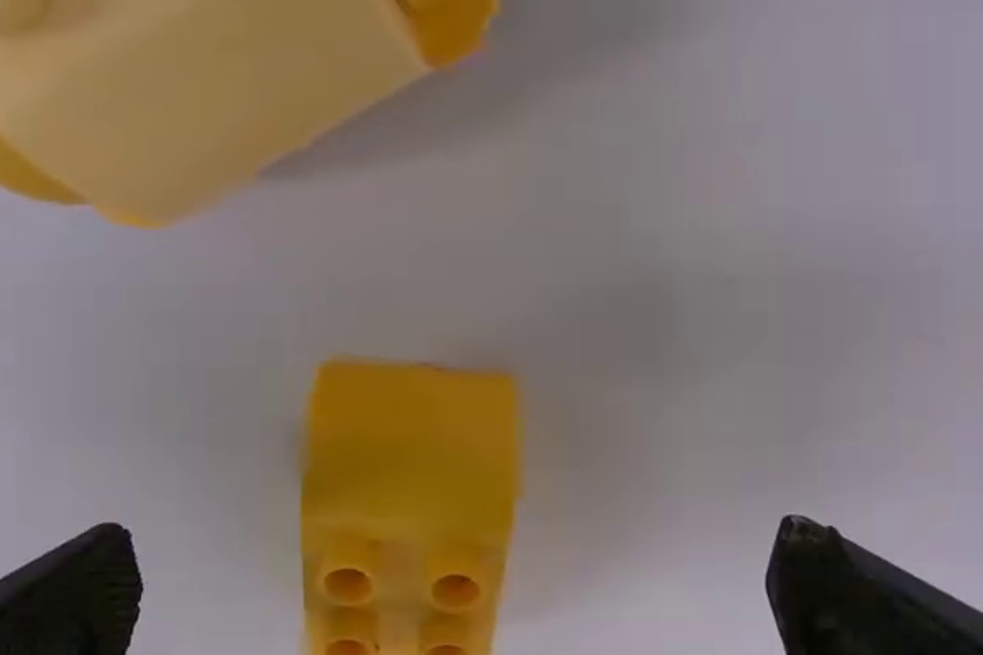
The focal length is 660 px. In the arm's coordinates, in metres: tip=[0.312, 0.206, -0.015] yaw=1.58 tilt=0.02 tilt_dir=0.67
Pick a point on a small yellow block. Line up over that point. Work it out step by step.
Small yellow block: at (409, 496)
Spot straight below the gripper: (452, 559)
Gap right in the image ≈ -0.005 m
Gap up in the image ≈ 0.011 m
Image right, in the arm's axes = (cos(yaw), sin(yaw)) = (cos(1.58), sin(1.58)) = (-0.009, 1.000)
Image up, in the arm's axes = (-sin(yaw), cos(yaw)) = (-1.000, -0.009)
Move = gap right · image right + gap up · image up = -0.005 · (-0.009, 1.000) + 0.011 · (-1.000, -0.009) = (-0.011, -0.005) m
Target = tip + move = (0.312, 0.206) + (-0.011, -0.005) = (0.301, 0.201) m
Length of the move = √((-0.011)² + (-0.005)²) = 0.012 m
Lined up already (within 0.02 m)? 0.012 < 0.02, so yes
